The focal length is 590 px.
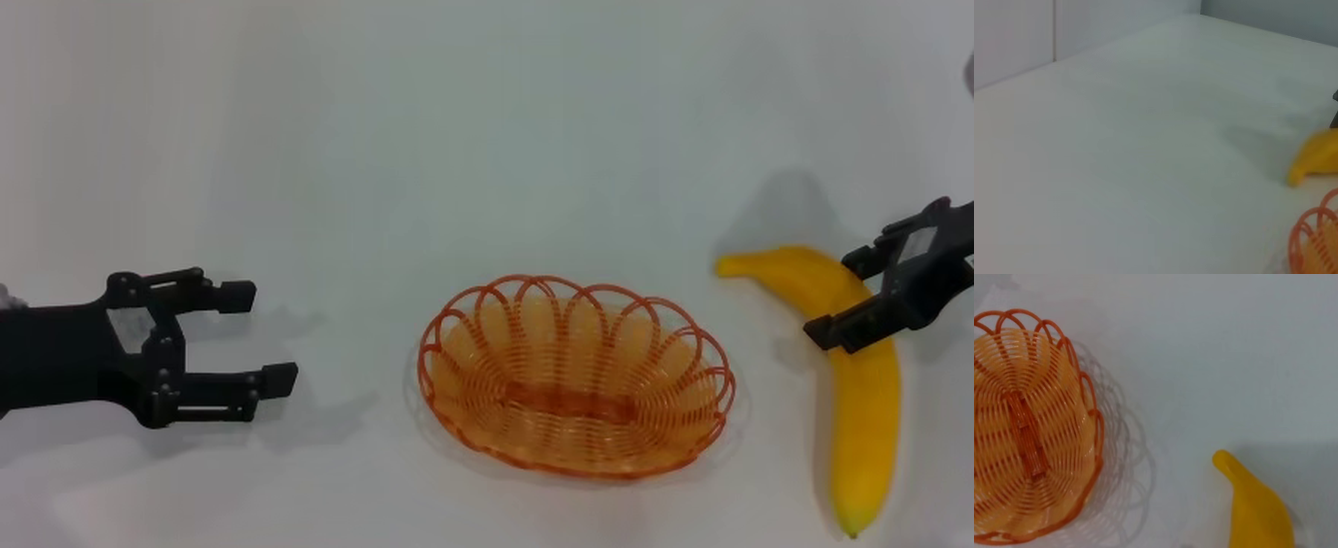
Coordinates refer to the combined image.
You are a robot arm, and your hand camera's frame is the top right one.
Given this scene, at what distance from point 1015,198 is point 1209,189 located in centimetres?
15.5

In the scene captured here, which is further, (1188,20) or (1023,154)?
(1188,20)

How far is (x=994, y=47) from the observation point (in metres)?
0.641

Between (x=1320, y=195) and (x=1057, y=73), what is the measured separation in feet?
1.147

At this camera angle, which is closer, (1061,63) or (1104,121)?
(1104,121)

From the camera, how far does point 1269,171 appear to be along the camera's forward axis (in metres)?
0.530

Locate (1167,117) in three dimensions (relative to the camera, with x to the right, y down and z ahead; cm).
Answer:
(1.2, -2.1, 61.7)

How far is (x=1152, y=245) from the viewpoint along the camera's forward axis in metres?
0.415

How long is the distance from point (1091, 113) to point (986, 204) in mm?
190

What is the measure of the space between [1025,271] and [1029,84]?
321 mm

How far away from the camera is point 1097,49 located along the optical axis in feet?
2.619

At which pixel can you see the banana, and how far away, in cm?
[1326, 156], 51.7 cm

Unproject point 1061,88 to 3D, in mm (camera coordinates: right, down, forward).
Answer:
(-104, -53, 660)

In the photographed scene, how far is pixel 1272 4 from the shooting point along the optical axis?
0.995 metres

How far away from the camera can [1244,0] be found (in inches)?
40.22

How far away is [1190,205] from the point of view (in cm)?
46.7

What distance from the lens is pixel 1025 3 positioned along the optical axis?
0.664 meters

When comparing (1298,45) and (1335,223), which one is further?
(1298,45)
